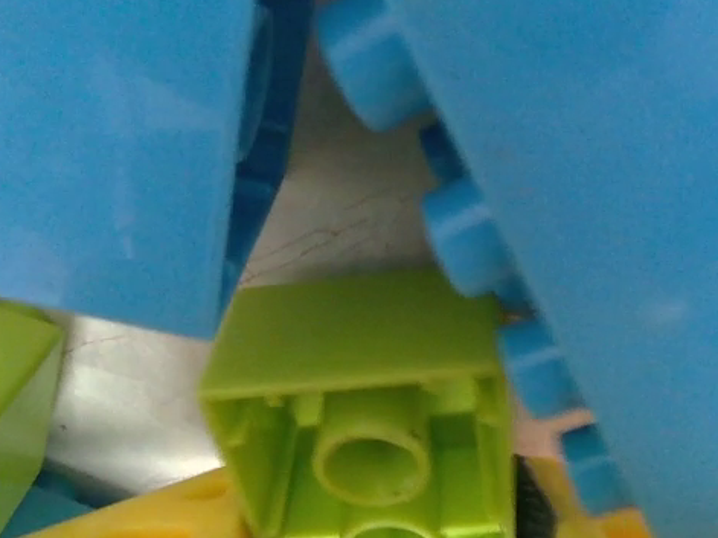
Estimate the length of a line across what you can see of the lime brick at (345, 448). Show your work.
Real size ≈ 3.1 cm
Opposite edges: (222, 450), (510, 447)
Size in the image = √((510 − 222)² + (450 − 447)²) = 288 px
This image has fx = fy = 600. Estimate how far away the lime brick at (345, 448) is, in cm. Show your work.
Distance = focal length × real size / size in the image = 600 × 3.1 / 288 = 6.5 cm
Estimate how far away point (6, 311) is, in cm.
7.8
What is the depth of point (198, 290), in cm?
4.3
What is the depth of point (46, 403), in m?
0.084
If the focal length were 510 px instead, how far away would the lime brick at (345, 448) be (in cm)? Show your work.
Distance = focal length × real size / size in the image = 510 × 3.1 / 288 = 5.5 cm
